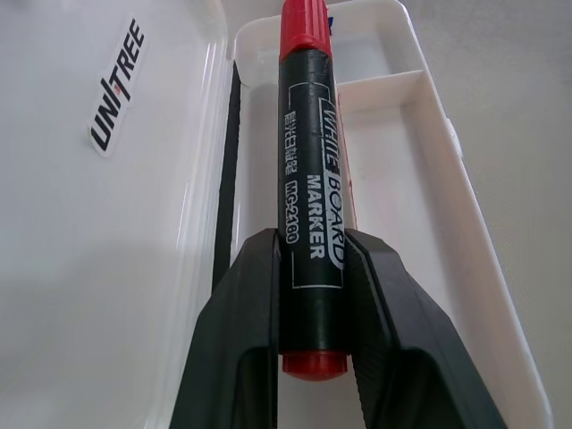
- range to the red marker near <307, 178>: 3.7 inches
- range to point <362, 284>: 2.8 inches
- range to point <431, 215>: 5.3 inches
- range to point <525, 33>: 7.4 inches
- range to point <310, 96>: 4.2 inches
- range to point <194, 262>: 5.1 inches
